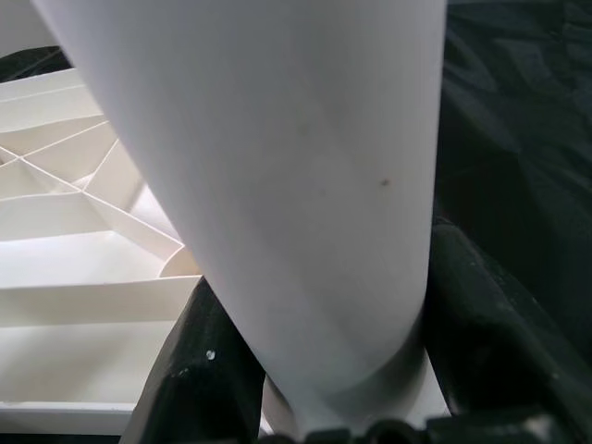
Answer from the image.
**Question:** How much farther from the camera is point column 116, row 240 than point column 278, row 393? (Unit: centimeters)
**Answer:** 21.4 cm

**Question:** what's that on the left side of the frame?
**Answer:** a white plastic piece with raised ribs

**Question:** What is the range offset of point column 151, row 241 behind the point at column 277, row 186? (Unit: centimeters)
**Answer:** 20.5 cm

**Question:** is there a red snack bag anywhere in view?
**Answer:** No, there's no red snack bag in view.

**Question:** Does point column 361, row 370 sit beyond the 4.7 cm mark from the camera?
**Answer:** yes

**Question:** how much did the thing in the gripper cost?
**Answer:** can't tell from the photo

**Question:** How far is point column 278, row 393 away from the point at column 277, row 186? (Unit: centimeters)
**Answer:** 3.9 cm

